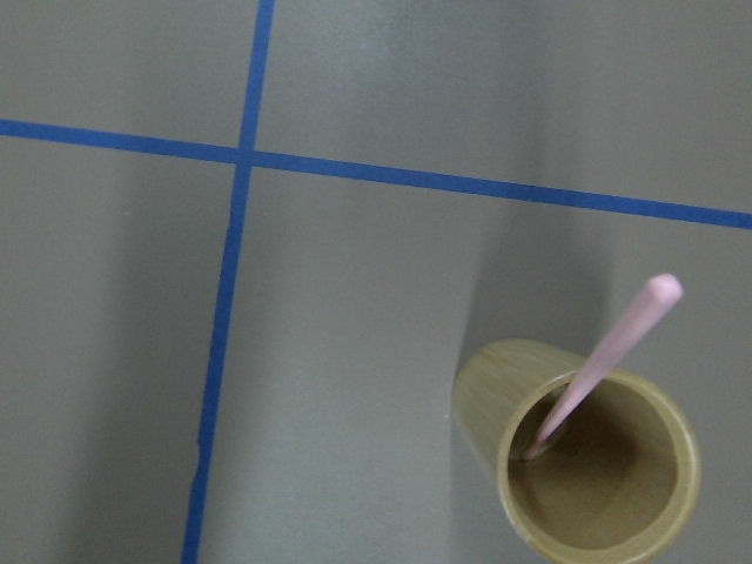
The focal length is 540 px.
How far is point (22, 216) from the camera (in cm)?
33.7
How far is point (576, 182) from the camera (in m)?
0.344
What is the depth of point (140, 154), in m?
0.339
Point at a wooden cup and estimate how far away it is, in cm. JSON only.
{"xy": [606, 496], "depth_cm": 25.5}
